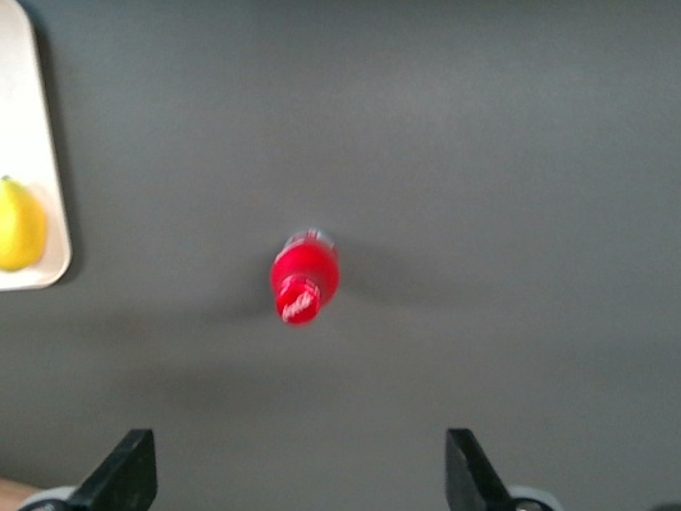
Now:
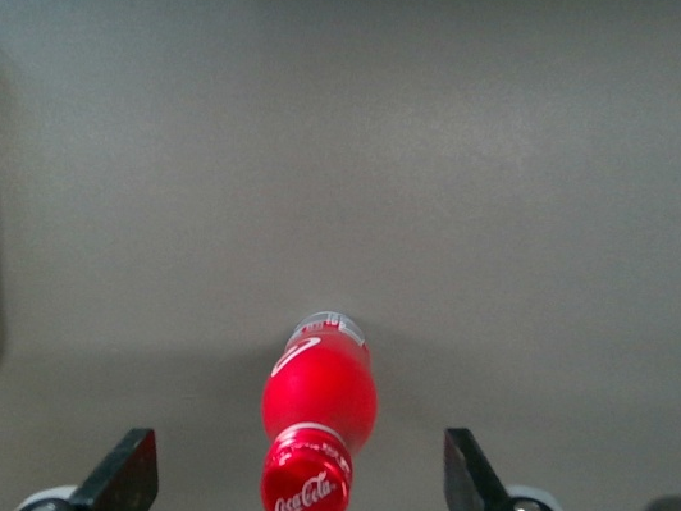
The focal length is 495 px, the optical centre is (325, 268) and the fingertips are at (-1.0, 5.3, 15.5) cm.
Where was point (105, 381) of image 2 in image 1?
[157, 281]
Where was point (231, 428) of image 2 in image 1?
[245, 308]
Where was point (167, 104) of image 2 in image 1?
[189, 82]
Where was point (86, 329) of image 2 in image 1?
[141, 245]
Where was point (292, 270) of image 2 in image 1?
[284, 199]
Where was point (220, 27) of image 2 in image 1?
[226, 24]
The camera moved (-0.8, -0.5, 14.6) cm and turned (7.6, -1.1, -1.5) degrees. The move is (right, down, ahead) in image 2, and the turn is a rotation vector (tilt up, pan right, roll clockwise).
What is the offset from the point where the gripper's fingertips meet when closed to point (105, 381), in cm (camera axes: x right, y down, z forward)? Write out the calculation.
Match in image 1: (157, 281)
Lens distortion: small
Corrected for the turn = (157, 281) rotated by (-7.6, 1.1, 1.5) degrees = (164, 343)
Parallax in x = 164 - 105 = 59 px
Pixels from centre = 164 - 325 = -161 px
Depth = (focal length * move right - pixels from centre * move ahead) / parallax = (495 * (-0.8) - (-161) * 14.6) / 59 = (-396 - (-2350.6)) / 59 = 1954.6 / 59 = 33.1 cm
Right of the camera = (x - centre x) * depth / focal length = (105 - 325) * 33.1 / 495 = -14.7 cm
Down from the camera = (y - centre y) * depth / focal length = (381 - 268) * 33.1 / 495 = 7.6 cm
From the fingertips = (right, down, depth) - fingertips = (-14.7, 7.6, 33.1) - (-1.0, 5.3, 15.5) = (-13.7, 2.3, 17.6) cm
Between the fingers? no
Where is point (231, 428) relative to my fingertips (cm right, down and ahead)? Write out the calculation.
Match in image 1: (245, 308)
Lens distortion: small
Corrected for the turn = (245, 308) rotated by (-7.6, 1.1, 1.5) degrees = (251, 373)
Parallax in y = 373 - 428 = -55 px
Pixels from centre = 373 - 268 = 105 px
Depth = (focal length * move down - pixels from centre * move ahead) / parallax = (495 * (-0.5) - 105 * 14.6) / (-55) = (-247.5 - 1533) / (-55) = -1780.5 / (-55) = 32.4 cm
Right of the camera = (x - centre x) * depth / focal length = (231 - 325) * 32.4 / 495 = -6.2 cm
Down from the camera = (y - centre y) * depth / focal length = (428 - 268) * 32.4 / 495 = 10.5 cm
From the fingertips = (right, down, depth) - fingertips = (-6.2, 10.5, 32.4) - (-1.0, 5.3, 15.5) = (-5.2, 5.2, 16.9) cm
Between the fingers? no
